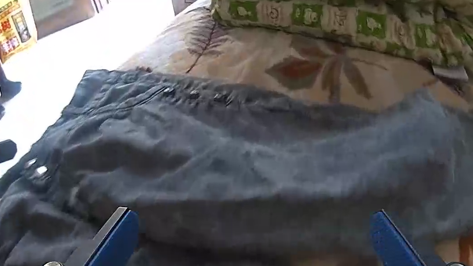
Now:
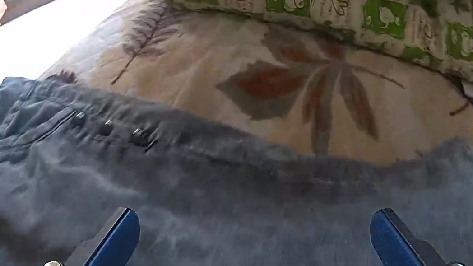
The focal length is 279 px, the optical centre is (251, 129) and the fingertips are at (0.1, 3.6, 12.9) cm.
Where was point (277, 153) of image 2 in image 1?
[309, 103]
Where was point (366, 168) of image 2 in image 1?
[364, 111]
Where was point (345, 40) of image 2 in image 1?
[346, 43]
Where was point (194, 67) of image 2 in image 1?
[248, 60]
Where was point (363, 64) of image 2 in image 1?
[359, 57]
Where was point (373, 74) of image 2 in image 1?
[366, 62]
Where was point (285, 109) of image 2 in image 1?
[310, 84]
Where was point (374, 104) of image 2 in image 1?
[367, 79]
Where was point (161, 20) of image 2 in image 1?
[213, 32]
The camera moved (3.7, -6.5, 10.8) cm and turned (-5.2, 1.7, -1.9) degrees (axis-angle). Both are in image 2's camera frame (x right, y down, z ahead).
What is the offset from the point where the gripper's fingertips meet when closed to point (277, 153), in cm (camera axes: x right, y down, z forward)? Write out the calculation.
Same point in image 1: (309, 103)
Lens distortion: small
Corrected for the turn = (309, 103) rotated by (5.2, -1.7, 1.9) degrees = (302, 79)
Disparity in y = 79 − 153 = -74 px
Pixels from centre = 79 − 129 = -50 px
Depth = (focal length × move down − pixels from centre × move ahead) ÷ disparity = (279 × (-6.5) − (-50) × 10.8) ÷ (-74) = (-1813.5 − (-540)) ÷ (-74) = -1273.5 ÷ (-74) = 17.2 cm
Right of the camera = (x − centre x) × depth ÷ focal length = (277 − 251) × 17.2 ÷ 279 = 1.6 cm
Down from the camera = (y − centre y) × depth ÷ focal length = (153 − 129) × 17.2 ÷ 279 = 1.5 cm
From the fingertips = (right, down, depth) − fingertips = (1.6, 1.5, 17.2) − (0.1, 3.6, 12.9) = (1.5, -2.1, 4.3) cm
Between the fingers? no
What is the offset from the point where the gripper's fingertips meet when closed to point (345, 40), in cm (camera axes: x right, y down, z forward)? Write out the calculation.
Same point in image 1: (346, 43)
Lens distortion: too large to triangulate
Estimated depth ≈ 25.1 cm
Right of the camera ≈ 9.2 cm
Down from the camera ≈ -8.7 cm
From the fingertips = (right, down, depth) − fingertips = (9.2, -8.7, 25.1) − (0.1, 3.6, 12.9) = (9.1, -12.3, 12.2) cm
Between the fingers? no
